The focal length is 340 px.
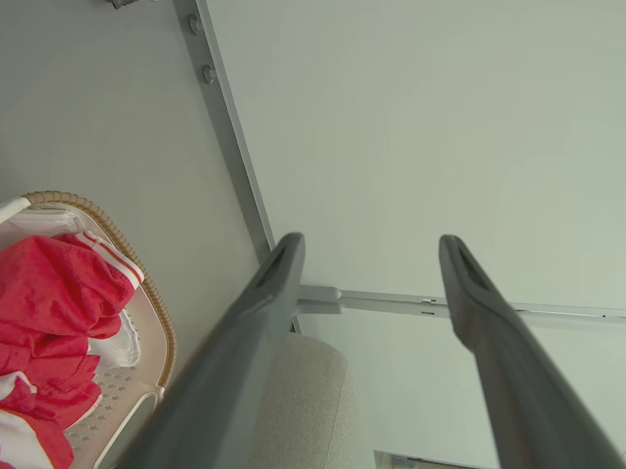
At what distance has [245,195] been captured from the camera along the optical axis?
96.2 centimetres

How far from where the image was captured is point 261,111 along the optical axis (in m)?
0.771

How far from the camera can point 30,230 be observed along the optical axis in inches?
15.45

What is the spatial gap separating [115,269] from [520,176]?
2.399 ft

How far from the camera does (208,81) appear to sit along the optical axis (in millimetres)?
810

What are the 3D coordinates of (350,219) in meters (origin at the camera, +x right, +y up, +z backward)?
(0.098, 0.039, -0.854)

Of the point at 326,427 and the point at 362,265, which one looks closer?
the point at 326,427

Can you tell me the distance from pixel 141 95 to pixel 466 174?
0.661m

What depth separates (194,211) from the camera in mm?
802

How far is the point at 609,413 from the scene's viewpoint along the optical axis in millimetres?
905

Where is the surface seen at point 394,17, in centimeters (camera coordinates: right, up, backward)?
(14.6, 39.3, -60.1)

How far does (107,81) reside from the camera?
60.0 cm

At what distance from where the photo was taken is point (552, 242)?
0.718 m

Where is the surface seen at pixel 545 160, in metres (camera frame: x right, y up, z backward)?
(0.477, 0.156, -0.633)

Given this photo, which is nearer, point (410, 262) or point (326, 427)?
point (326, 427)

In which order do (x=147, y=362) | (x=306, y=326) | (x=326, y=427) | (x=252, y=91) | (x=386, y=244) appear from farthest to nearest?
1. (x=306, y=326)
2. (x=386, y=244)
3. (x=252, y=91)
4. (x=326, y=427)
5. (x=147, y=362)

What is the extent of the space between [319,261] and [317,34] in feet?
1.795

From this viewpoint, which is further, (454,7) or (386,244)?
(386,244)

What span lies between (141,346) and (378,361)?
825mm

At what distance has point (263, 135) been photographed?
800mm

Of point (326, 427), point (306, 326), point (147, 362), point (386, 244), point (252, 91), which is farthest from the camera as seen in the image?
point (306, 326)

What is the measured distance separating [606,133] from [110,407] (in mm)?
940

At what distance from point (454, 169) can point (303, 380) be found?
0.557 metres
